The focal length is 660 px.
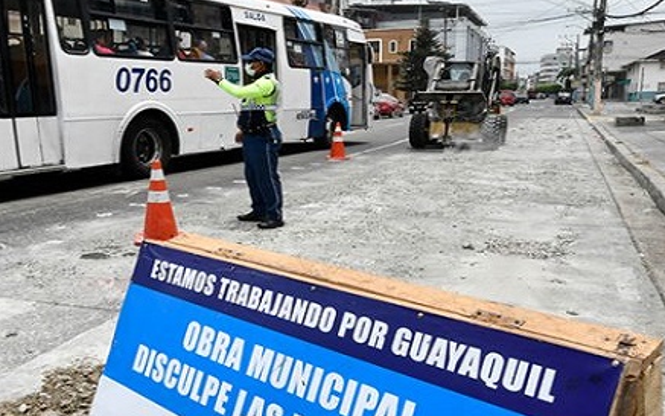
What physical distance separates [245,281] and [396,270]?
3.59 m

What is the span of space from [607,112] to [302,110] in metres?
33.0

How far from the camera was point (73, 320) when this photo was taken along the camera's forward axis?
4.10 metres

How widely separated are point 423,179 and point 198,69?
4.45 meters

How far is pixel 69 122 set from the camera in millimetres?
9408

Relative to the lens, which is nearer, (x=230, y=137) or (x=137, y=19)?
(x=137, y=19)

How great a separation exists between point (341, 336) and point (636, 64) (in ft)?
266

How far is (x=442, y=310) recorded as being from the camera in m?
1.58

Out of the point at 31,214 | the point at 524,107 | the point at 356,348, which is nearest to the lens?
the point at 356,348

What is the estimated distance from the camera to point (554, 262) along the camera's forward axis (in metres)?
5.87

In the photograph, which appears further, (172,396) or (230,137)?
(230,137)

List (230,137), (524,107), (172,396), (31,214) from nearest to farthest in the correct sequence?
(172,396) < (31,214) < (230,137) < (524,107)

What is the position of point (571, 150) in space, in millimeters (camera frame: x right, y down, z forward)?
(5903, -1406, 17450)

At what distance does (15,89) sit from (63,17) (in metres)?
1.37

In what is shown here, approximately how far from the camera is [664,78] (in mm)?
70165

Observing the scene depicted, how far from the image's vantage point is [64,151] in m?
9.37

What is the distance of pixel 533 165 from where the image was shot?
1356 cm

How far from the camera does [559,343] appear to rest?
140 cm

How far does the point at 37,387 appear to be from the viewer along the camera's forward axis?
3137 millimetres

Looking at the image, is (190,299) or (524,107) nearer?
(190,299)

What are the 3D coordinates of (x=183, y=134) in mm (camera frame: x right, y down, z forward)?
(-2693, -1308, 11819)

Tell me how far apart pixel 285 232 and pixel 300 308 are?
503 cm

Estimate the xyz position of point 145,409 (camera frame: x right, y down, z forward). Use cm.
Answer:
(-60, 65, 205)
